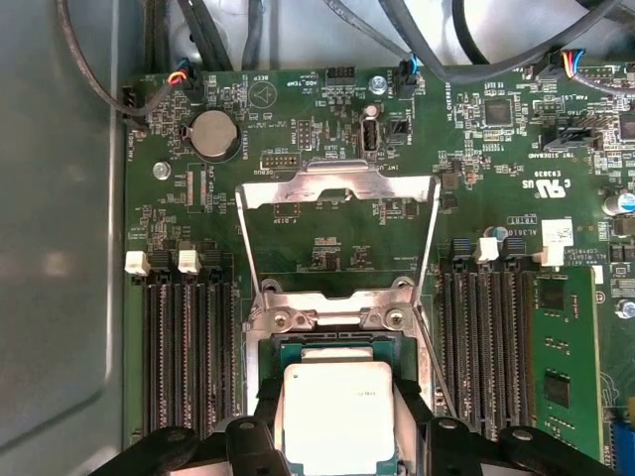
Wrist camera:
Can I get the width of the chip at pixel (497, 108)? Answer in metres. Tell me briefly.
The chip at pixel (497, 108) is roughly 0.012 metres across.

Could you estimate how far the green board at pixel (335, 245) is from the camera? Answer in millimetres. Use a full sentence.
The green board at pixel (335, 245) has a depth from the camera of 166 millimetres.

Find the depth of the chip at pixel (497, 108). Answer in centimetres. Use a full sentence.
The chip at pixel (497, 108) lies at roughly 16.9 centimetres from the camera.

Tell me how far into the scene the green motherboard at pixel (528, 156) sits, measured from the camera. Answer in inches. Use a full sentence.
The distance from the camera to the green motherboard at pixel (528, 156) is 6.6 inches.

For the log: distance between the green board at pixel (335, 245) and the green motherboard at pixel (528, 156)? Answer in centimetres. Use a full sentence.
The Euclidean distance from the green board at pixel (335, 245) to the green motherboard at pixel (528, 156) measures 9.1 centimetres.

